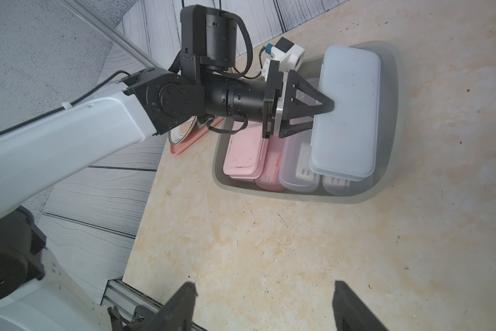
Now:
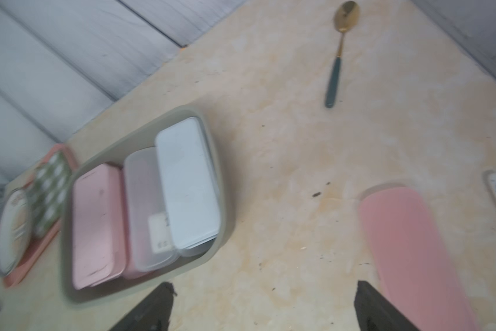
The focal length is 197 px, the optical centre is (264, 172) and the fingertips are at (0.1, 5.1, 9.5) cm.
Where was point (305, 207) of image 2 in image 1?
out of view
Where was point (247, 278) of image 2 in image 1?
[377, 242]
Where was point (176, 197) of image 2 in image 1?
[330, 119]
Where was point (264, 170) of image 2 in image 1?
[447, 142]
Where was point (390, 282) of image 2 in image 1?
out of view
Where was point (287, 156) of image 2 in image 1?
[494, 137]
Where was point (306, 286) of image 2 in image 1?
[456, 289]
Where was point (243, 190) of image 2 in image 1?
[406, 155]
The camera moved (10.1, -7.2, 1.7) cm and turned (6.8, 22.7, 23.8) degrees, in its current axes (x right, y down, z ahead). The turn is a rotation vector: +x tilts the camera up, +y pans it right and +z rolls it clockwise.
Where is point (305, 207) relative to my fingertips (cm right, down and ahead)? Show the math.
Match in image 1: out of view, so can't triangulate
Estimated depth ≈ 29.8 cm
Right of the camera ≈ 6.1 cm
Down from the camera ≈ 4.9 cm
From the fingertips = (right, down, depth) - fingertips = (6.1, 4.9, 29.8) - (0.1, 5.1, 9.5) = (6.0, -0.2, 20.3) cm
Between the fingers? no
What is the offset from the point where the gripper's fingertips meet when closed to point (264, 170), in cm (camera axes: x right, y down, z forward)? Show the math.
Match in image 1: (447, 142)
Lens distortion: small
With the camera's turn undone = (447, 142) rotated by (-6.8, -22.7, -23.8) degrees = (320, 128)
Disparity in x = 320 - 264 = 56 px
Pixels from centre = 320 - 264 = 56 px
Depth = (focal length * move right - pixels from centre * move ahead) / disparity = (197 * 10.1 - 56 * 1.7) / 56 = (1989.7 - 95.2) / 56 = 1894.5 / 56 = 33.8 cm
Right of the camera = (x - centre x) * depth / focal length = (264 - 264) * 33.8 / 197 = 0.0 cm
Down from the camera = (y - centre y) * depth / focal length = (170 - 172) * 33.8 / 197 = -0.3 cm
From the fingertips = (right, down, depth) - fingertips = (0.0, -0.3, 33.8) - (0.1, 5.1, 9.5) = (-0.1, -5.4, 24.3) cm
Between the fingers? no
